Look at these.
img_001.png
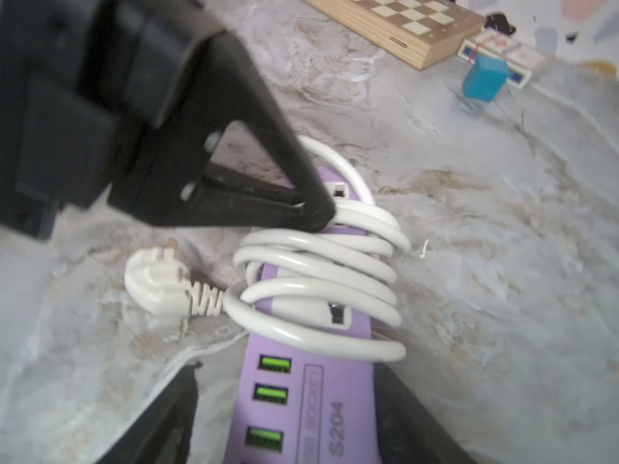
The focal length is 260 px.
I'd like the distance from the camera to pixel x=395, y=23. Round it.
13 in
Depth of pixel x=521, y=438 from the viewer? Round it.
6 in
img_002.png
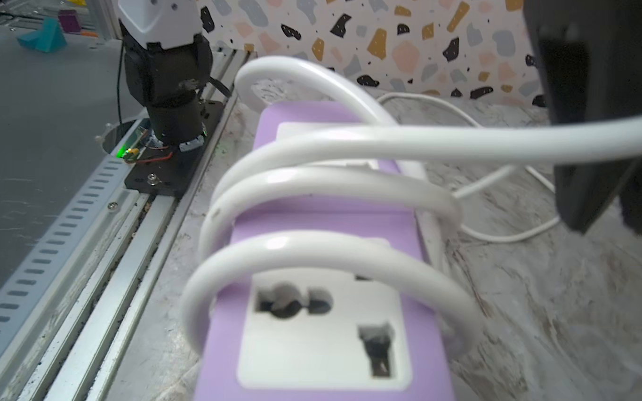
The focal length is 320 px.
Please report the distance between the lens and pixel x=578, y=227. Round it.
4 in
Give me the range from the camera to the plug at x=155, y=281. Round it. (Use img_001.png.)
5 in
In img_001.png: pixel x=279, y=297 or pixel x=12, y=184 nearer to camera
pixel x=12, y=184
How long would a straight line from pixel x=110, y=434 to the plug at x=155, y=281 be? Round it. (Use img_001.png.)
3 in
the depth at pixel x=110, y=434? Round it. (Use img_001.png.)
5 in
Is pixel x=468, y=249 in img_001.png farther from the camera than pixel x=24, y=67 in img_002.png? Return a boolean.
false
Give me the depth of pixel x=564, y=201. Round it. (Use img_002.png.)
5 in
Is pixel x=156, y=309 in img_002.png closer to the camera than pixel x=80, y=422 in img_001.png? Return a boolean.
false
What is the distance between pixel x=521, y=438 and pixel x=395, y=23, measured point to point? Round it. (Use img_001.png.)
15 in
